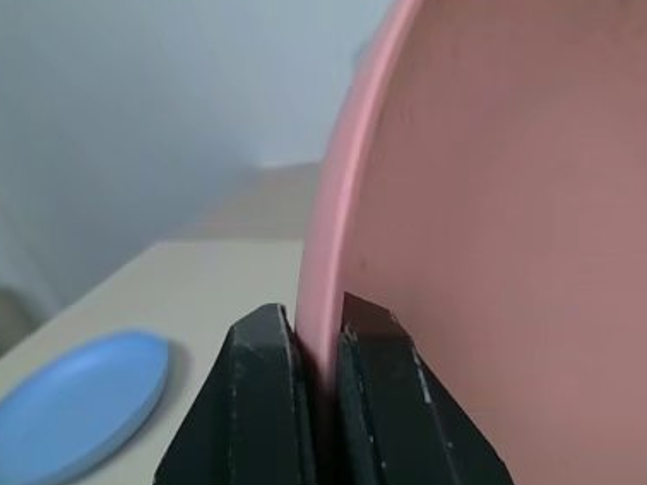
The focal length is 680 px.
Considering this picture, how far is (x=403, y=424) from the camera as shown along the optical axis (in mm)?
68

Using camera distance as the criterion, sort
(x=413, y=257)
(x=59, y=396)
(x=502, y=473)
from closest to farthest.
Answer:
(x=502, y=473), (x=413, y=257), (x=59, y=396)

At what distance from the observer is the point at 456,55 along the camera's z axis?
120 millimetres

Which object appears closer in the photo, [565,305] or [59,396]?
[565,305]

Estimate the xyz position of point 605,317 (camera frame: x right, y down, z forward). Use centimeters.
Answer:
(6.2, 1.7, 15.7)

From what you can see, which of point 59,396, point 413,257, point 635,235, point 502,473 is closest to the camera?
point 502,473

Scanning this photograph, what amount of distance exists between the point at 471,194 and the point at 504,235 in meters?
0.012

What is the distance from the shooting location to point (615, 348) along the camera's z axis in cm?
15.9

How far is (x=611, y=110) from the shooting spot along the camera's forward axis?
0.162 meters

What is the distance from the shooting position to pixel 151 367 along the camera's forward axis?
0.566m

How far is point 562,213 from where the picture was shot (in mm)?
149

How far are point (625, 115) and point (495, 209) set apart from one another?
0.053 m

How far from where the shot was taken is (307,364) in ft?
0.259

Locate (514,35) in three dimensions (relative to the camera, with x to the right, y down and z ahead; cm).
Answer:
(3.5, -3.9, 13.3)

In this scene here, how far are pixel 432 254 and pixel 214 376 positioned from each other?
55 millimetres

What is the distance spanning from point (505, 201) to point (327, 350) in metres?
0.070

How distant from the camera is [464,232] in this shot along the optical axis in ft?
0.413

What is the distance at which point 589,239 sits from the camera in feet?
0.510

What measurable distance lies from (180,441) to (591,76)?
12.8cm

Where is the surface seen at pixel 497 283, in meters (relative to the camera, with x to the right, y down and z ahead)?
(0.032, 0.008, 0.132)

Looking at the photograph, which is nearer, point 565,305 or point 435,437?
point 435,437

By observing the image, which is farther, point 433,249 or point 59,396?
point 59,396

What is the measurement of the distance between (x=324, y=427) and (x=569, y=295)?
0.089m
